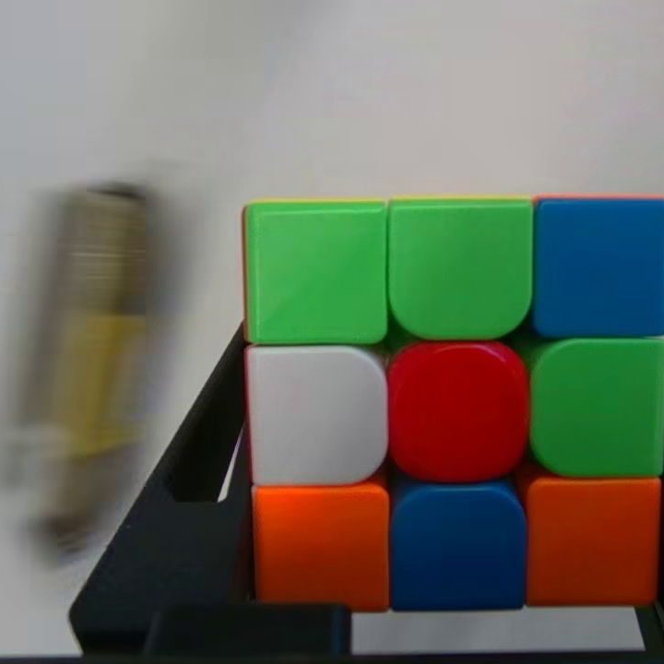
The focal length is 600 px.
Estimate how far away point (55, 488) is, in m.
0.180
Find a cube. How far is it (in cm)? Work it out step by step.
Pixel: (458, 404)
Endpoints: (457, 341), (457, 481)
Size in pixels = 481 − 341 = 140 px
Physical size ≈ 2.0 cm
Depth = focal length × physical size ÷ size in pixels = 600 × 2.0 ÷ 140 = 8.6 cm
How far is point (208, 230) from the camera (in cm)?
20.9
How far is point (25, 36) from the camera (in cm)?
22.1
